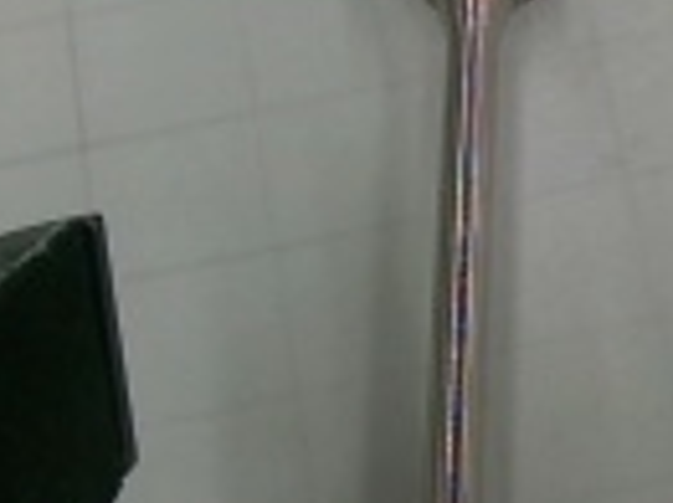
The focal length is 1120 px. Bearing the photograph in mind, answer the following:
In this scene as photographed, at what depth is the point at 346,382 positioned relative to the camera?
0.479 feet

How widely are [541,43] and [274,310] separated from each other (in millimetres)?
51

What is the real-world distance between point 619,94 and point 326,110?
4.0 centimetres

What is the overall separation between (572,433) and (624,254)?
2.4 cm

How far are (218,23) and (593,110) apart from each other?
0.179 ft

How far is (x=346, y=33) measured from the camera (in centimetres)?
15.8

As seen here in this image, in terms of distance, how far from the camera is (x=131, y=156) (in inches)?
6.29

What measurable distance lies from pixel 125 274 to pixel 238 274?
15mm

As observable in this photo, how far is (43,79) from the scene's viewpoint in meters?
0.17

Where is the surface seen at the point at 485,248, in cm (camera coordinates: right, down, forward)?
(2.0, 0.0, 14.6)

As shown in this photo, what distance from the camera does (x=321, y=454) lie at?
14.4cm

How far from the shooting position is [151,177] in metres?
0.16

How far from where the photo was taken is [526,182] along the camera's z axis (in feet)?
0.48

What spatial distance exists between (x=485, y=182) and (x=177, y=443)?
52mm

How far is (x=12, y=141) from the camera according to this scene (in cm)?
16.4

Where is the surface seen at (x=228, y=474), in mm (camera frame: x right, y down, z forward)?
(-13, 28, 146)

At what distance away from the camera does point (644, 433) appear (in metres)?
0.14

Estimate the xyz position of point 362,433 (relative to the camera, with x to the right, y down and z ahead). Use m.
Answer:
(0.004, 0.023, 0.144)
